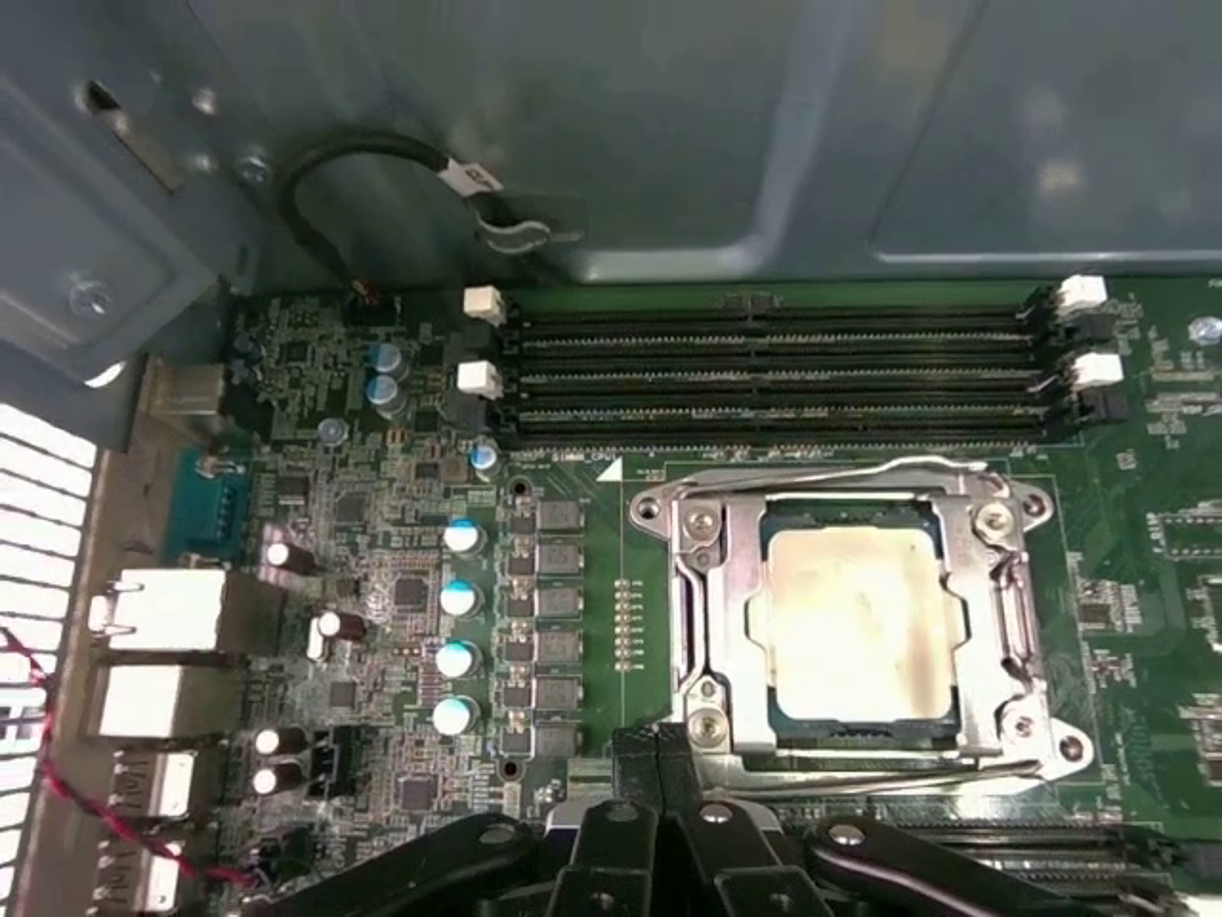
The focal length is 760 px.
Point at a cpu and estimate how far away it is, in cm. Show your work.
Position in the image: (856, 627)
Edges: (747, 623), (961, 623)
Span in the image = 961 - 747 = 214 px
Physical span ≈ 4.8 cm
Distance from the camera = focal length · physical span / span in the image = 760 · 4.8 / 214 = 17.0 cm
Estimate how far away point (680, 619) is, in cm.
17.6
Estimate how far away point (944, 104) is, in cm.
14.5
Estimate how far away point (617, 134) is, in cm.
15.7
